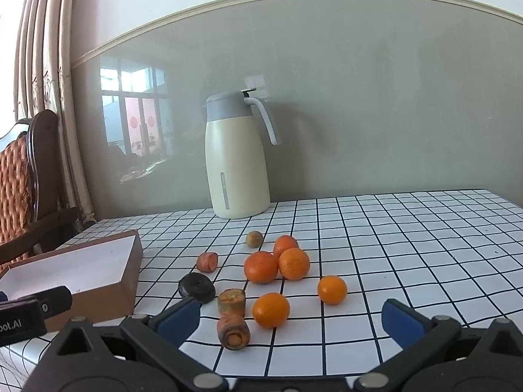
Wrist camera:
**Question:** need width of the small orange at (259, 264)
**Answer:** 4 cm

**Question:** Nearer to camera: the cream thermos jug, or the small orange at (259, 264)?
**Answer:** the small orange

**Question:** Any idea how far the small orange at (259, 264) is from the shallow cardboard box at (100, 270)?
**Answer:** 30 cm

